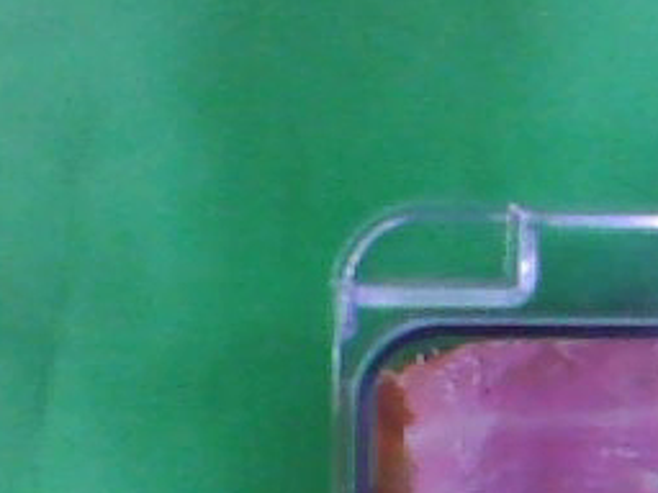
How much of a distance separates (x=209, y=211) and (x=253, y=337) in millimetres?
19

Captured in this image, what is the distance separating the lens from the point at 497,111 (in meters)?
0.184

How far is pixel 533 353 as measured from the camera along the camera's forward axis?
181 millimetres

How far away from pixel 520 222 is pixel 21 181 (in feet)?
0.233

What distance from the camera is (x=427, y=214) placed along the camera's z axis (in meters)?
0.184

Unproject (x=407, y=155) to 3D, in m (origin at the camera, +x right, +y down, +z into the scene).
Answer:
(0.011, -0.013, 0.183)

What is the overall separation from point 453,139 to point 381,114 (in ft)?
0.037

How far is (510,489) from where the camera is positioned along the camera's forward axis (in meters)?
0.182

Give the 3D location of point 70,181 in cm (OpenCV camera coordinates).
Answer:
(-3.6, -0.9, 17.9)

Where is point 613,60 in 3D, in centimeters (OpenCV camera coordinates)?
(4.1, -2.7, 18.5)

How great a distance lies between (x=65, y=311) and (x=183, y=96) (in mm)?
35

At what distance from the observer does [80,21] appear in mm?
178

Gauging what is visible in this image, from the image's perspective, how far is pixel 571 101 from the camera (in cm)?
18.5

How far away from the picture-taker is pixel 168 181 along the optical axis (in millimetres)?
180

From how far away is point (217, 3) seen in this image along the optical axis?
0.588 feet

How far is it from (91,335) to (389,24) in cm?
6.1

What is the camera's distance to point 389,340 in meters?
0.181

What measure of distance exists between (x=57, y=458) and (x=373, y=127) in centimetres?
6.5
